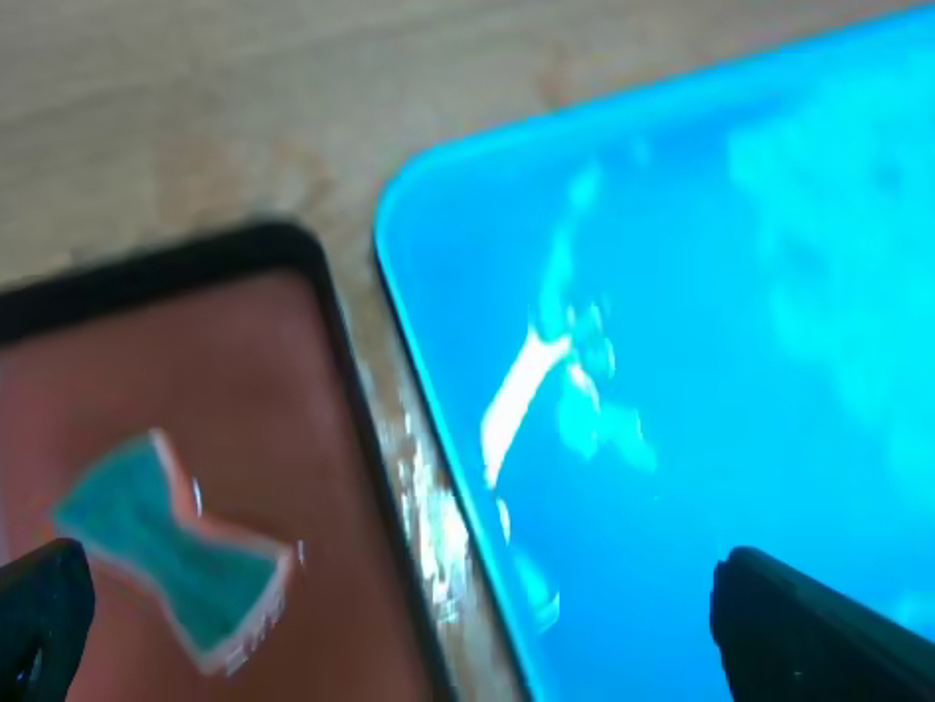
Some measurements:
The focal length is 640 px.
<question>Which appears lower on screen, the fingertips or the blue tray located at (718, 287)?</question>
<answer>The fingertips are lower in the camera image.</answer>
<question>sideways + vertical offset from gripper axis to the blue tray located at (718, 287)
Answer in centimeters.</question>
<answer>It's 15.3 cm to the right and 3.9 cm down.</answer>
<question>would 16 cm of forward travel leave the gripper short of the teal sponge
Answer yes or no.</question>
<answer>No.</answer>
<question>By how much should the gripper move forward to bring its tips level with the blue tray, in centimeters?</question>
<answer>About 22.3 cm.</answer>
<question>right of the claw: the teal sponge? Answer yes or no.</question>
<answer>No.</answer>
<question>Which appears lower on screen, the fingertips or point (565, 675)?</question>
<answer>Point (565, 675) is lower in the camera image.</answer>
